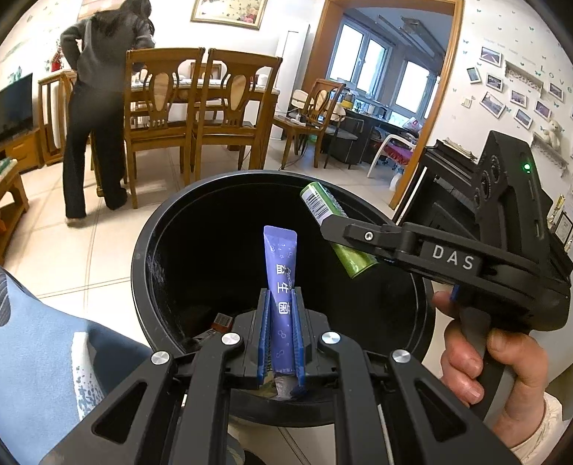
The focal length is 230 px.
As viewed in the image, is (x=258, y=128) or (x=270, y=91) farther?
(x=258, y=128)

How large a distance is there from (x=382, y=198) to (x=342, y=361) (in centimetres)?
246.7

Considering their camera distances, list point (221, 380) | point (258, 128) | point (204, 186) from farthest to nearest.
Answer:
1. point (258, 128)
2. point (204, 186)
3. point (221, 380)

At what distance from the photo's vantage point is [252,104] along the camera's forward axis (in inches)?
80.00

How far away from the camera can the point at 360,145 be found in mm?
2701

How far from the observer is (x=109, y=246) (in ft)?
3.218

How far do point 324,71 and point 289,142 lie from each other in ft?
5.809

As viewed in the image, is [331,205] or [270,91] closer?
[331,205]

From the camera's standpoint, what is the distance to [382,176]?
2.909 meters

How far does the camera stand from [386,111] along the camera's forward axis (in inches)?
133.60

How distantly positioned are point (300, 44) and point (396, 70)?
240.9cm

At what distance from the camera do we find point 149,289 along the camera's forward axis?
0.136 metres

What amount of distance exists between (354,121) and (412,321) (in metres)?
2.757

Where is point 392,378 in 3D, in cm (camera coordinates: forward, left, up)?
(5.7, -3.5, -4.7)

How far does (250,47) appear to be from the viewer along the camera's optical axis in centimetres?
238.4

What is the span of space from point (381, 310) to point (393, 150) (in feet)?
8.459

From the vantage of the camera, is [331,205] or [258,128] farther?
[258,128]

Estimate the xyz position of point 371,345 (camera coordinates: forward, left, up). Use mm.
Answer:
(199, -86, -113)

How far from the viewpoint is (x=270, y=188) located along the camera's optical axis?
11.51 inches

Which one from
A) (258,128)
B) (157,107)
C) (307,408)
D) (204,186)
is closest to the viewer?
(307,408)

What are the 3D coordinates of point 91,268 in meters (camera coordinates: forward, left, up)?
(0.842, 0.996, -0.171)

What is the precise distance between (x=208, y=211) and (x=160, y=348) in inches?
6.95

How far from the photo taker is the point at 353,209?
0.972 feet
